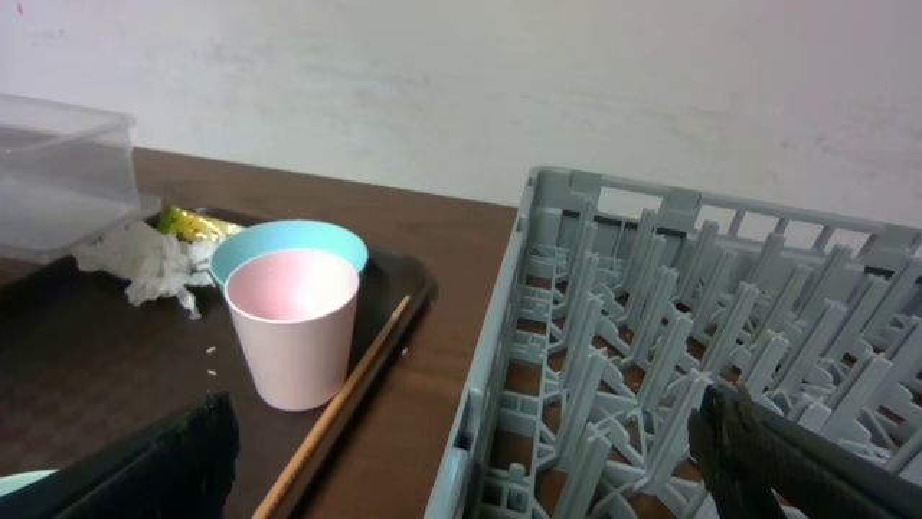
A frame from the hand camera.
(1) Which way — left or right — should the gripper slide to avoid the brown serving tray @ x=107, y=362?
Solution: Right
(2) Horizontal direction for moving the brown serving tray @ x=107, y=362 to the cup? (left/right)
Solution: Right
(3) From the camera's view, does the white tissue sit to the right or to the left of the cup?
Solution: Left
